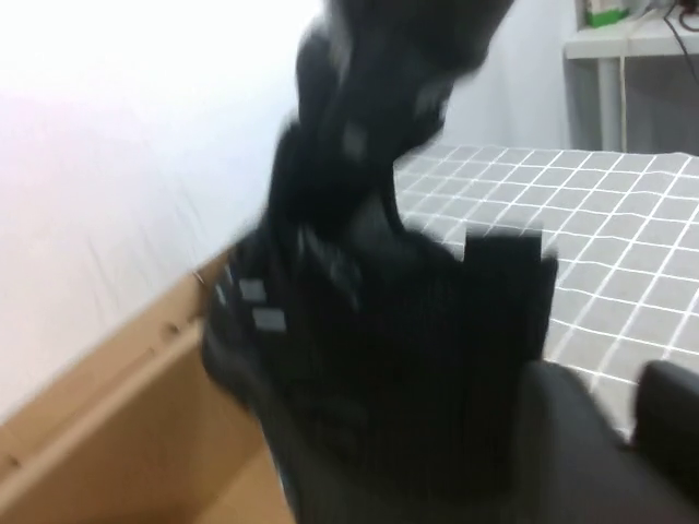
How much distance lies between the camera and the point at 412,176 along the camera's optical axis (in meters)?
0.949

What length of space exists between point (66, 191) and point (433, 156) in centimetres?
55.0

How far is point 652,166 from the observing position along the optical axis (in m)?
0.793

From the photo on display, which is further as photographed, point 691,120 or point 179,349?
point 691,120

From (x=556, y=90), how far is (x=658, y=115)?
0.269 m

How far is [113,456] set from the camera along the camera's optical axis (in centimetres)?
45.7

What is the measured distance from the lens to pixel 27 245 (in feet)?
1.943

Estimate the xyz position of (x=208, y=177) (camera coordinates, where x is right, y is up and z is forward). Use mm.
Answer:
(-150, 109, 723)

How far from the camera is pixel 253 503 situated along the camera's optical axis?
0.520 metres

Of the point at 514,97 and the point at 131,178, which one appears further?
the point at 514,97

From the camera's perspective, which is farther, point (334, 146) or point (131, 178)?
point (131, 178)

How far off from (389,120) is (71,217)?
0.483 meters

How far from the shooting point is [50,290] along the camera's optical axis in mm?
615

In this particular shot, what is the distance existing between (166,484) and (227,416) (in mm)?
67

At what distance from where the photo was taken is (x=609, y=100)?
1.283 metres

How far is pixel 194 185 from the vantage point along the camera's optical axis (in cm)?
71.3

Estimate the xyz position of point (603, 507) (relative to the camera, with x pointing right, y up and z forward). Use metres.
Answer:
(0.018, -0.016, 0.046)
